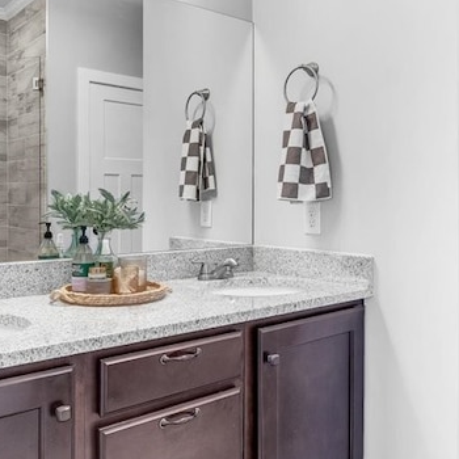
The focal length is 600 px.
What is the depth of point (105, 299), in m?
1.770
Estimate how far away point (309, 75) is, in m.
2.293
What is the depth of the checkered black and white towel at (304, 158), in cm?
220.3
